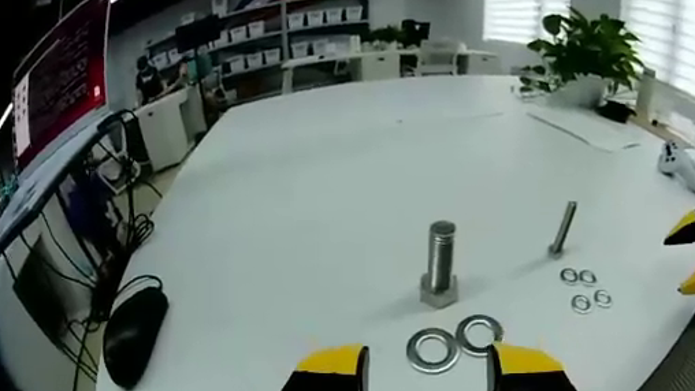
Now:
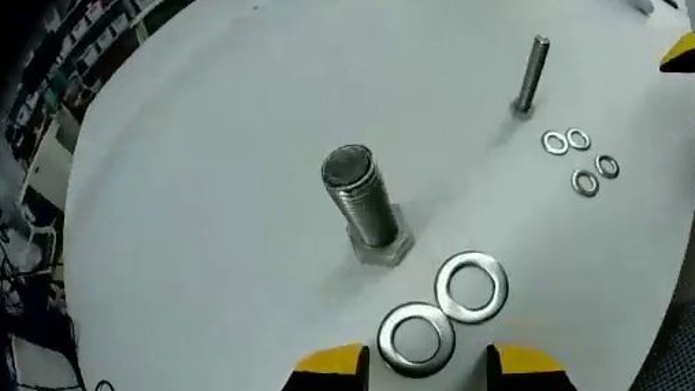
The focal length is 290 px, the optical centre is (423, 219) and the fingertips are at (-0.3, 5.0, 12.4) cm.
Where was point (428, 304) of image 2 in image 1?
[450, 334]
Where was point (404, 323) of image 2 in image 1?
[429, 338]
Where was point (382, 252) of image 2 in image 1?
[436, 294]
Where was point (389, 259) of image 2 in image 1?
[438, 301]
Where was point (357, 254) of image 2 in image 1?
[421, 290]
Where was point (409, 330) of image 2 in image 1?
[431, 344]
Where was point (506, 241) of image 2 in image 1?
[514, 320]
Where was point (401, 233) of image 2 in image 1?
[451, 289]
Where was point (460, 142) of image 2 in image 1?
[507, 259]
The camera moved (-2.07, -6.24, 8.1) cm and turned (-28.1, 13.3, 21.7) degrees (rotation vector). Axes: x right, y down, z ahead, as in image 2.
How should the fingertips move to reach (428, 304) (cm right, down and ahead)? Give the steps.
Same point in image 1: (450, 334)
Lens distortion: small
Without the rotation = (450, 334) rotated by (28.1, -13.3, -21.7) degrees = (395, 184)
Parallax in y = 184 − 304 = -120 px
Pixels from centre = 184 − 219 = -35 px
Depth = (focal length × move down − pixels from centre × move ahead) / parallax = (290 × (-6.24) − (-35) × 8.1) / (-120) = (-1809.6 − (-283.5)) / (-120) = -1526.1 / (-120) = 12.7 cm
Right of the camera ≈ 0.3 cm
Down from the camera ≈ 3.9 cm
From the fingertips = (right, down, depth) − fingertips = (0.3, 3.9, 12.7) − (-0.3, 5.0, 12.4) = (0.6, -1.1, 0.3) cm
If I closed now, would that point be between the fingertips? maybe
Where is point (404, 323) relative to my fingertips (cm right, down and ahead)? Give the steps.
Same point in image 1: (429, 338)
Lens distortion: small
Without the rotation = (429, 338) rotated by (28.1, -13.3, -21.7) degrees = (378, 195)
Parallax in y = 195 − 323 = -128 px
Pixels from centre = 195 − 219 = -24 px
Depth = (focal length × move down − pixels from centre × move ahead) / parallax = (290 × (-6.24) − (-24) × 8.1) / (-128) = (-1809.6 − (-194.4)) / (-128) = -1615.2 / (-128) = 12.6 cm
Right of the camera ≈ -0.9 cm
Down from the camera ≈ 4.8 cm
From the fingertips = (right, down, depth) − fingertips = (-0.9, 4.8, 12.6) − (-0.3, 5.0, 12.4) = (-0.6, -0.2, 0.2) cm
If I closed now, would that point be between the fingertips? yes
